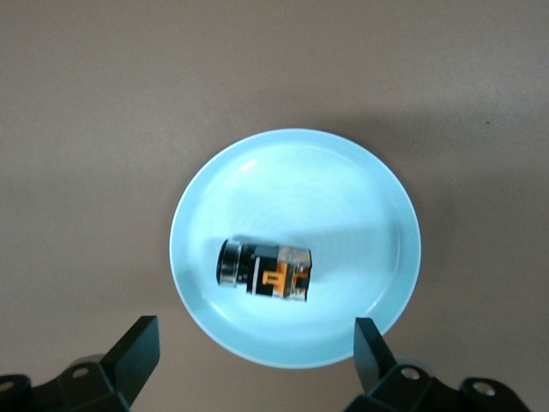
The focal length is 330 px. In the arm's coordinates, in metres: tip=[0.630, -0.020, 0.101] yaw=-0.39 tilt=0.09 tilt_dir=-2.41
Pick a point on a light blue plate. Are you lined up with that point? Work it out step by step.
Light blue plate: pixel (300, 188)
Where the gripper would land: (266, 283)
Offset right in the picture ≈ 0.026 m
Offset up in the picture ≈ 0.063 m
Picture right, in the arm's axes = (cos(yaw), sin(yaw)) = (cos(-0.39), sin(-0.39)) = (0.925, -0.380)
Picture up, in the arm's axes = (-sin(yaw), cos(yaw)) = (0.380, 0.925)
Move = offset right · picture right + offset up · picture up = 0.026 · (0.925, -0.380) + 0.063 · (0.380, 0.925) = (0.048, 0.048) m
New position = tip + move = (0.630, -0.020) + (0.048, 0.048) = (0.678, 0.028) m
Distance to move = √(0.048² + 0.048²) = 0.068 m
Lined up (within 0.02 m)? 0.068 ≥ 0.02, so no
